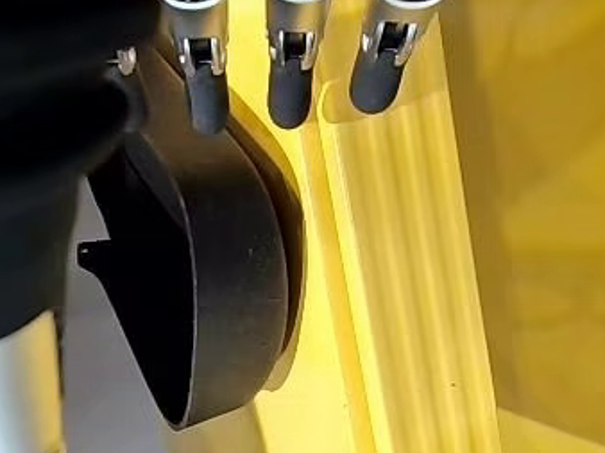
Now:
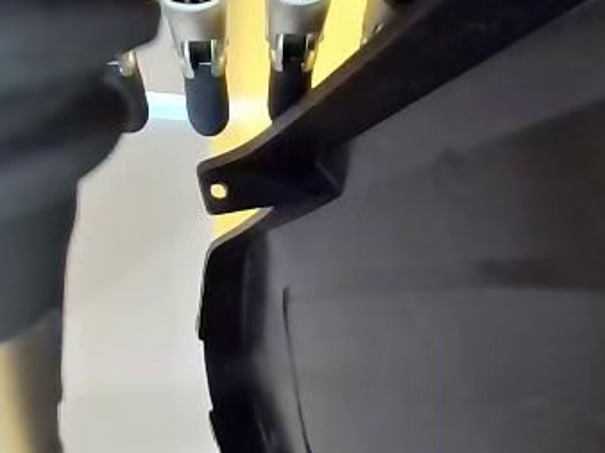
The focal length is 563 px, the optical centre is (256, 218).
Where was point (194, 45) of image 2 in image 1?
on the gripper
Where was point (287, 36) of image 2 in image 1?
on the gripper
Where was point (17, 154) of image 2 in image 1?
on the gripper
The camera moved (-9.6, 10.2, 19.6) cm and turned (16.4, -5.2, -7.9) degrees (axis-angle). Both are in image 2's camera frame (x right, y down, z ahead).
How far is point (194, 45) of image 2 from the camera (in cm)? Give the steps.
Same point in image 1: it moves with the camera, so can't triangulate
Depth ≈ 13.2 cm
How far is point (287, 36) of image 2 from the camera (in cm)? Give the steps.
Same point in image 1: it moves with the camera, so can't triangulate
Depth ≈ 13.4 cm
